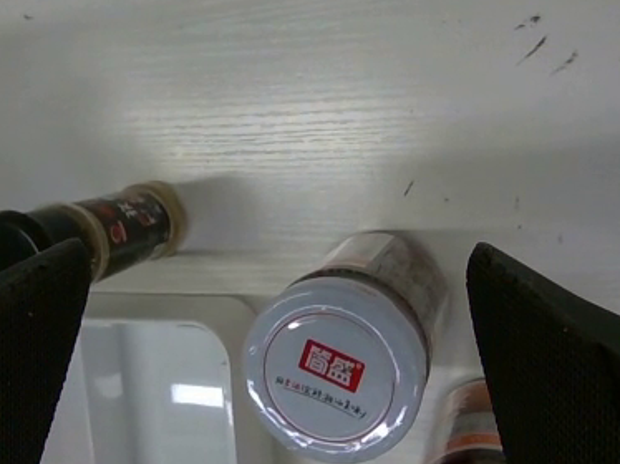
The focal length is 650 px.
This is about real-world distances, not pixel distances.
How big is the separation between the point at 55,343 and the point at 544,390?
0.09 meters

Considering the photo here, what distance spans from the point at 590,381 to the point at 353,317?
0.13 meters

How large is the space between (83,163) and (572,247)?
0.798 ft

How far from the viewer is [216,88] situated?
1.021 ft

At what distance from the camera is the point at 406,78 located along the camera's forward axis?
0.28 m

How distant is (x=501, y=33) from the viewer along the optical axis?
0.881ft

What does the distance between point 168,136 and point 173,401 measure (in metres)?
0.14

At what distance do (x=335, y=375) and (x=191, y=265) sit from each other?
0.14m

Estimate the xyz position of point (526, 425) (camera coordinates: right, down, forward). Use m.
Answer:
(0.036, 0.032, 0.113)

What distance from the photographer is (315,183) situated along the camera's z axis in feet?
1.00

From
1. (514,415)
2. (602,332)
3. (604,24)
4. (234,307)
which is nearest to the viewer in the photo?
(602,332)

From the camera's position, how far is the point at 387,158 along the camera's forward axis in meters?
0.29

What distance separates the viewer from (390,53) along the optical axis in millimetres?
283

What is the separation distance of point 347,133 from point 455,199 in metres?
0.06

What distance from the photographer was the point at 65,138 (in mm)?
342

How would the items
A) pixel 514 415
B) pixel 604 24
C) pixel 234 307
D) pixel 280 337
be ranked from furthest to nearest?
pixel 234 307 > pixel 604 24 > pixel 280 337 > pixel 514 415

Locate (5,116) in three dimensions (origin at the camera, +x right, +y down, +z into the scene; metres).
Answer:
(-0.168, -0.064, 0.351)

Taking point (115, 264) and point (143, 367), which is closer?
point (115, 264)

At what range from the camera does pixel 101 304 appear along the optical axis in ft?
1.09

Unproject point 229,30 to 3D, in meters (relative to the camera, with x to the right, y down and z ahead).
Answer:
(-0.039, -0.096, 0.304)

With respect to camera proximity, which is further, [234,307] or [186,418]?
[186,418]

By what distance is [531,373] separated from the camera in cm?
10.9

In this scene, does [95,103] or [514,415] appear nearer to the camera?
[514,415]
